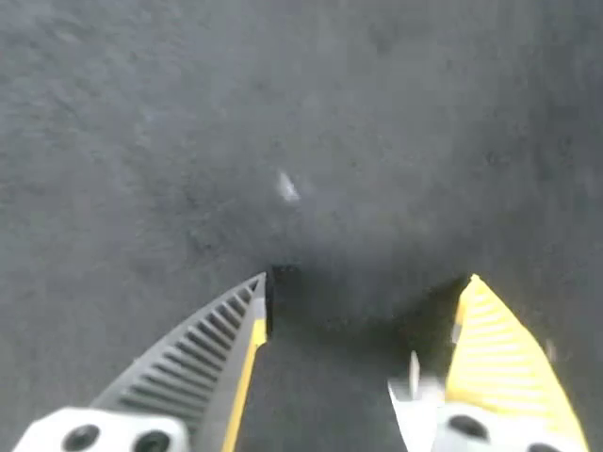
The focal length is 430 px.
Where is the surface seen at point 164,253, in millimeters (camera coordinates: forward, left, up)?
(124, 37, -10)

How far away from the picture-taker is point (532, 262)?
12.5 cm

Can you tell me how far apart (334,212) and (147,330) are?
0.231 feet

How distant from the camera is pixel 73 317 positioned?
13.4cm

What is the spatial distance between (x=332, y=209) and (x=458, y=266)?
0.042 m

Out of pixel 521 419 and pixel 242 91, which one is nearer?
pixel 521 419

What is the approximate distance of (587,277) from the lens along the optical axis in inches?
5.02

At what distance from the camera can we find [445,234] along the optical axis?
0.398 feet

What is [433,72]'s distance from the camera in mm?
102

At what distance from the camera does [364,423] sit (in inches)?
6.08

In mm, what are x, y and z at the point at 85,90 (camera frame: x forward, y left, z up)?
(104, 50, 31)

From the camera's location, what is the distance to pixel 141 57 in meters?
0.101

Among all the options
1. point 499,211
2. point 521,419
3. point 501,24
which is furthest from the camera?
point 499,211

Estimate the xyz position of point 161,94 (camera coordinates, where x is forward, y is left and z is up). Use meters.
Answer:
(0.104, 0.032, 0.031)

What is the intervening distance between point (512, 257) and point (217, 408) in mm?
93

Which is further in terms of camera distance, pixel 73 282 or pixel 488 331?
pixel 73 282

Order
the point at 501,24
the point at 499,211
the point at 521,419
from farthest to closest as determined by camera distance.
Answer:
the point at 499,211, the point at 501,24, the point at 521,419

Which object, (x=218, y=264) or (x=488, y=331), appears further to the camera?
(x=218, y=264)

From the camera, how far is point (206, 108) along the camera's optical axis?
10.6 cm

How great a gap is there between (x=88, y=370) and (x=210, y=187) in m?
0.079

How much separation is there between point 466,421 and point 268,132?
0.076m

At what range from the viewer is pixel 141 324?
0.135 m

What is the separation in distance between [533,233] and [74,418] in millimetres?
119
